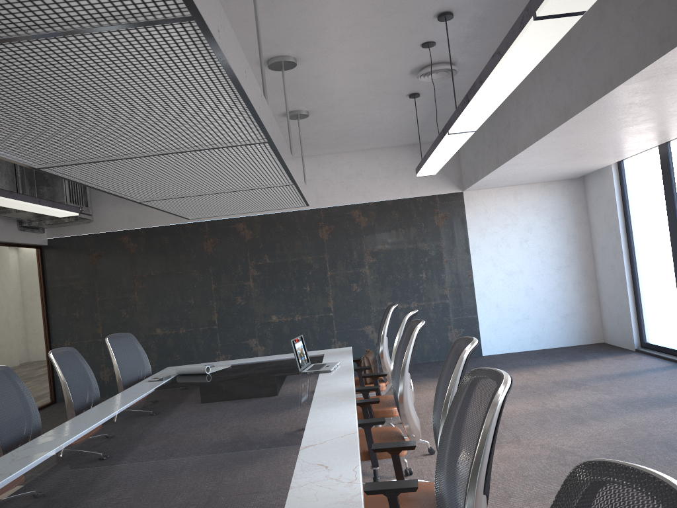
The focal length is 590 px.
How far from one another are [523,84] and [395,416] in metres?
3.47

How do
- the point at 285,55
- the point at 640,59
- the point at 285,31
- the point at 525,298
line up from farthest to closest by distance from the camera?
the point at 525,298
the point at 285,55
the point at 285,31
the point at 640,59

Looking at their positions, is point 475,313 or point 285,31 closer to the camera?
point 285,31

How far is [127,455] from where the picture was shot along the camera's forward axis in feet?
9.43

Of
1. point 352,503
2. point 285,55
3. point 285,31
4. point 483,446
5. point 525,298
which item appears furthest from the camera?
point 525,298

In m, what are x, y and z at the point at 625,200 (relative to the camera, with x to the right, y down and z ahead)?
(3.89, -0.73, 7.96)

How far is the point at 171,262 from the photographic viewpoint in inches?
358

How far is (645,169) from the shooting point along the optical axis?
7.38 meters

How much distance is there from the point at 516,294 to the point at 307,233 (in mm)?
3353

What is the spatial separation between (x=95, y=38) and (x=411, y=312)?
3.17 metres

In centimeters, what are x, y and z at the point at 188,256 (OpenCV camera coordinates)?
(-233, 5, 908)

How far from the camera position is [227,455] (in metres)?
2.69

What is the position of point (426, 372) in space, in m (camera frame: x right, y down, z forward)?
(1.22, 1.65, 8.18)

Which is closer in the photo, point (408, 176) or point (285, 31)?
point (285, 31)

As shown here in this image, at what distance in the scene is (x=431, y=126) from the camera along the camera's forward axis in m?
7.96

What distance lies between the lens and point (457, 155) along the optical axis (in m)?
9.08

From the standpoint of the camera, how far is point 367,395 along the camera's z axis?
172 inches

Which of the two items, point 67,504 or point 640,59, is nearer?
point 67,504

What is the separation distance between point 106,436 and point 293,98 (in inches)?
153

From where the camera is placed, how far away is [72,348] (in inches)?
191

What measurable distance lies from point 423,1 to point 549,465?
3.39 meters

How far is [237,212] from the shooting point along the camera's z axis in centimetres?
656

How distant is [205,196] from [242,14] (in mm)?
1697
